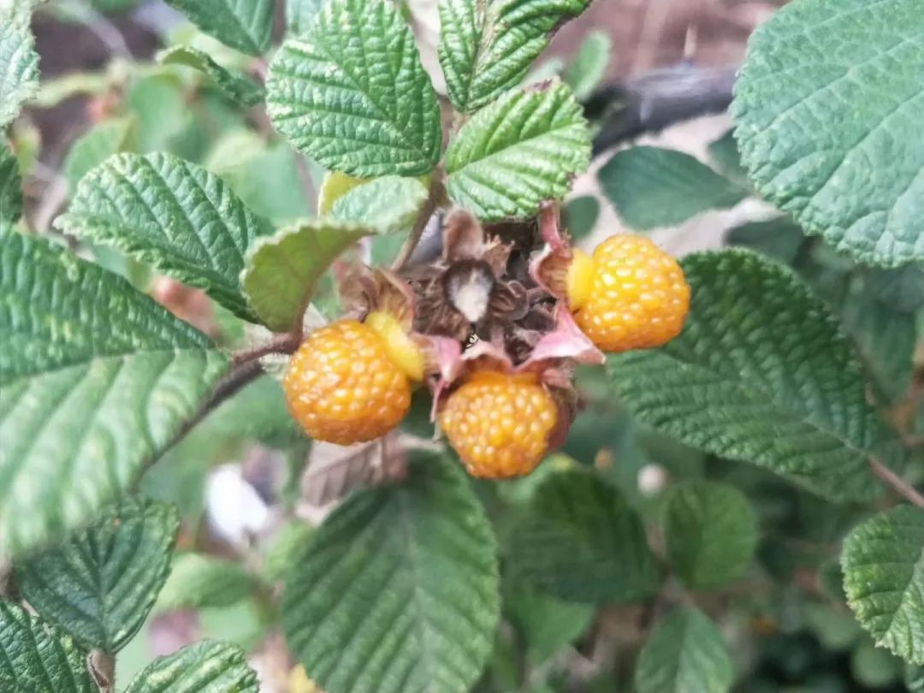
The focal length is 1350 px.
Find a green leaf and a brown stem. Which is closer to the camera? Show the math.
Green leaf: pixel (761, 380), depth: about 14.8 cm
Brown stem: pixel (419, 222), depth: about 12.7 cm
Compare the depths: 12.7 < 14.8
Closer: brown stem
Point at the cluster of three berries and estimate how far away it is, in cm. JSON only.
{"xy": [486, 401], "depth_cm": 11.6}
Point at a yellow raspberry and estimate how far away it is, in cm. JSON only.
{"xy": [346, 384], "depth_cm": 11.5}
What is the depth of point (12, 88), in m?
0.129
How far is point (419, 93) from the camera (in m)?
0.126
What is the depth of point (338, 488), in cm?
16.5
